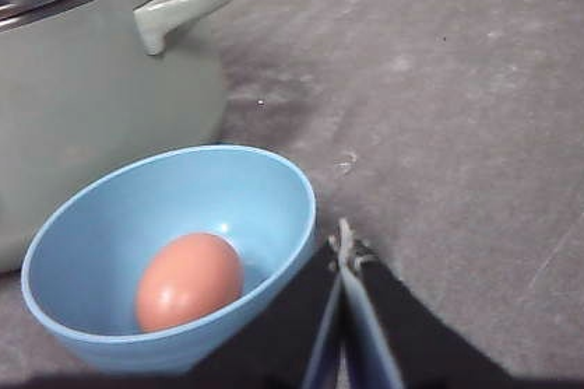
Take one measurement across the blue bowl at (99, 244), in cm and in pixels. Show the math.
Real size ≈ 11.8 cm
Opposite edges: (55, 336), (293, 164)
Size in the image = sqrt((293 - 55)^2 + (336 - 164)^2) = 294 px
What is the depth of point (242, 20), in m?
0.61
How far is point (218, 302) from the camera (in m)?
0.26
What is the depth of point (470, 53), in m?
0.49
